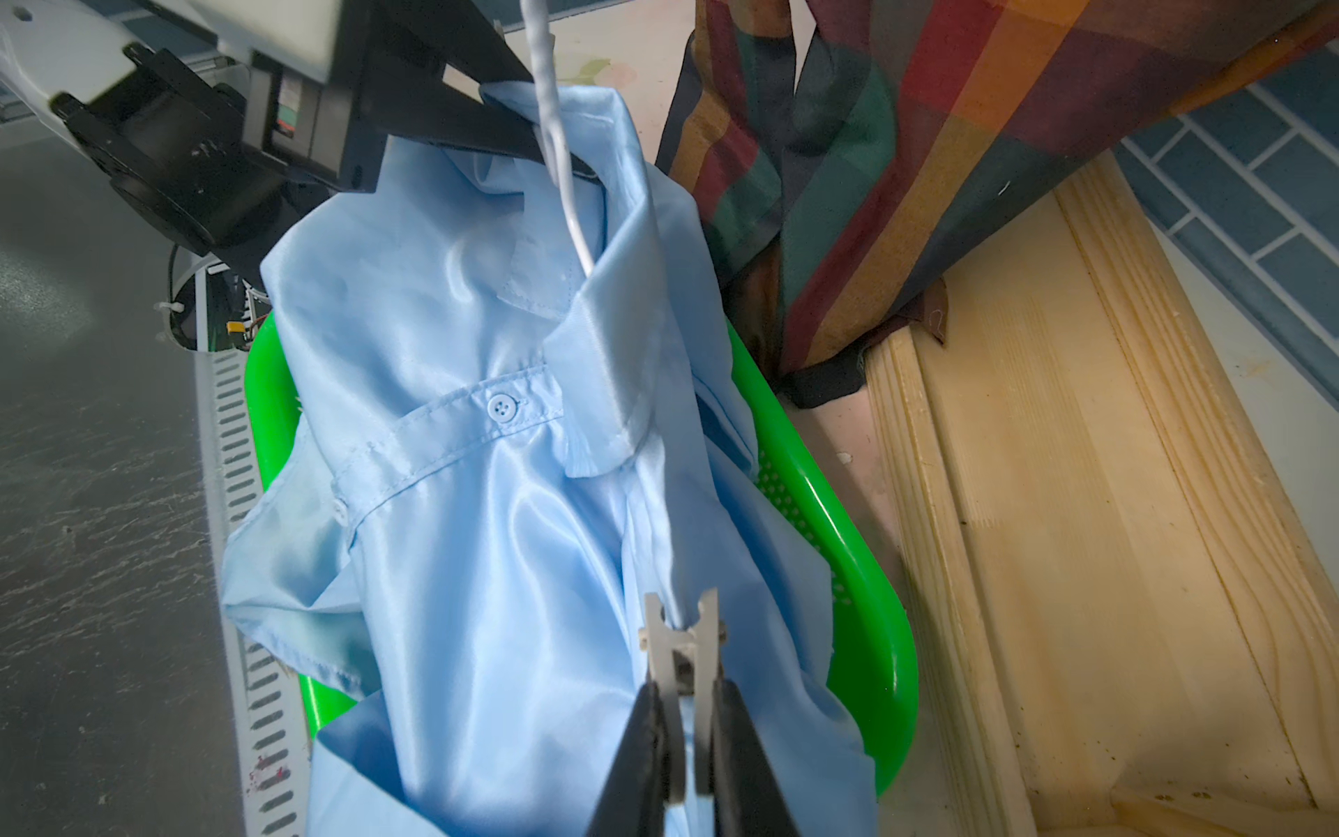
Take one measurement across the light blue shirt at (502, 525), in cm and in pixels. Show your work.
Actual size ≈ 25.8 cm
Opposite edges: (226, 607), (756, 450)
Size in pixels = sqrt((756 - 226)^2 + (607 - 450)^2) = 553 px
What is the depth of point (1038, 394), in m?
0.385
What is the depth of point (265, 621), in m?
0.216
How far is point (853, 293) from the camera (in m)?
0.311
